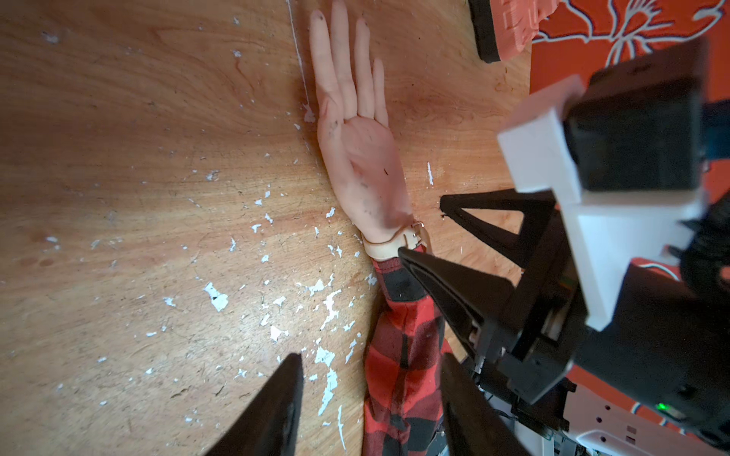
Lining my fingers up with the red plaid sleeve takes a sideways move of 3.2 cm right.
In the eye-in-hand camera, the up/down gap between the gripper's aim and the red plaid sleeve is 16.7 cm down.
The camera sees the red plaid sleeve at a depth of 23.7 cm.
